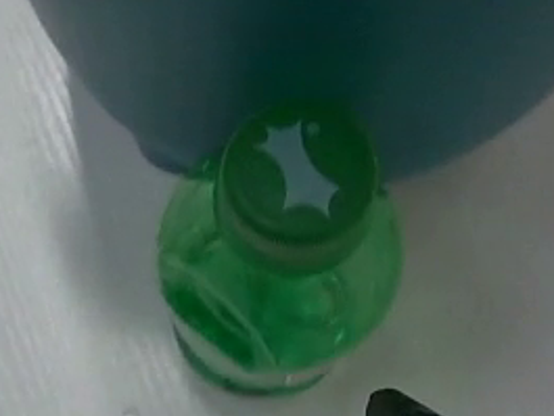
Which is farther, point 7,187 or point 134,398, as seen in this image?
point 7,187

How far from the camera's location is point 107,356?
11.79 inches

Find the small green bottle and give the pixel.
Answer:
[283,276]

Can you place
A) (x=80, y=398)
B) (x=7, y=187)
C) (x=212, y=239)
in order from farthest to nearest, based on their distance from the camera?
(x=7, y=187)
(x=80, y=398)
(x=212, y=239)

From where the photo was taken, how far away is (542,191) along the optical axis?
0.331 m

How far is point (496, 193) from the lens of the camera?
33.0cm

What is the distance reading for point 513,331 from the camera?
0.314m

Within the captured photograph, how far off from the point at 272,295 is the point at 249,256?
2.1 centimetres

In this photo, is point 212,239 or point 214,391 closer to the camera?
point 212,239

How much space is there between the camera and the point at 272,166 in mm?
159

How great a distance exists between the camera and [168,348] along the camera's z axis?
0.992 feet

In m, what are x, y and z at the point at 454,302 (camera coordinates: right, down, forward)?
(0.065, 0.036, 0.315)

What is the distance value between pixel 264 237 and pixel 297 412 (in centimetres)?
15.1

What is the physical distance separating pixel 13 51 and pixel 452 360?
212 millimetres

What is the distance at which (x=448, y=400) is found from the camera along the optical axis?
0.304 metres

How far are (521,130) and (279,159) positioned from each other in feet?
0.666

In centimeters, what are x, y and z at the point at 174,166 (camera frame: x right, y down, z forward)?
(-3.9, -1.5, 31.1)

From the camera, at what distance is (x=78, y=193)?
319 millimetres
